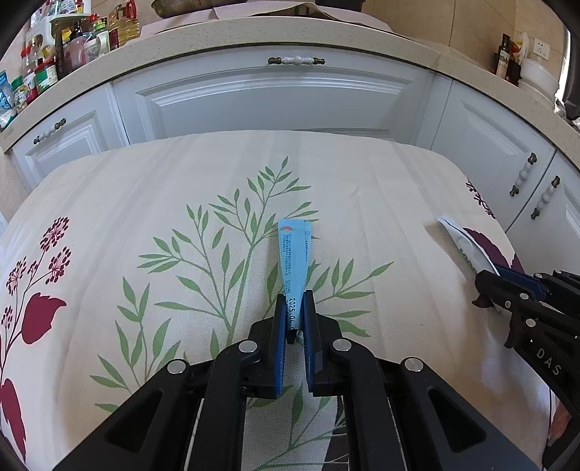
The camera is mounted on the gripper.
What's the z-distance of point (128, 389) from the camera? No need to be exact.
~8 centimetres
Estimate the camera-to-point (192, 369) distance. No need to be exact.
~7 centimetres
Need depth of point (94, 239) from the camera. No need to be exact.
~15 centimetres
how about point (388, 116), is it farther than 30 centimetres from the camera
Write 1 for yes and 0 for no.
1
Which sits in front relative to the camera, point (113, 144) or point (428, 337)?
point (428, 337)
